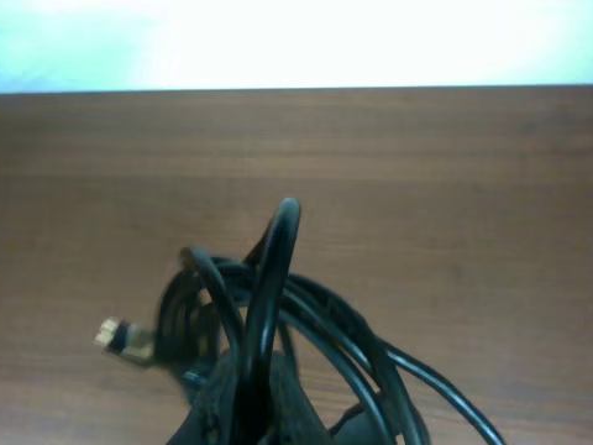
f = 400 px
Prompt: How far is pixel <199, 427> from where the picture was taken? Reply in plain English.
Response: Measured from the camera, pixel <199, 427> is 5.9 cm away.

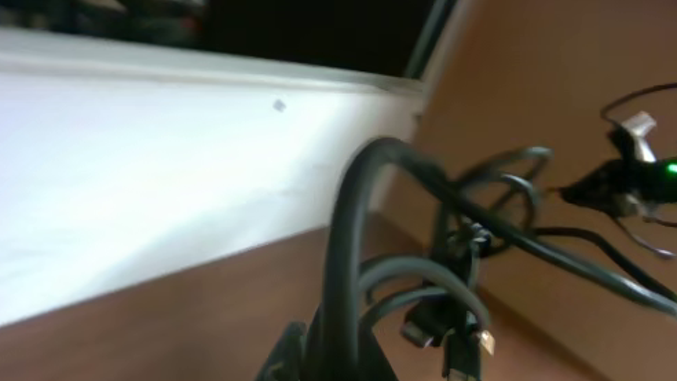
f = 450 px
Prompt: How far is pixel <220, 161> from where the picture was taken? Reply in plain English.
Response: Measured from the camera, pixel <220, 161> is 74.0 cm away.

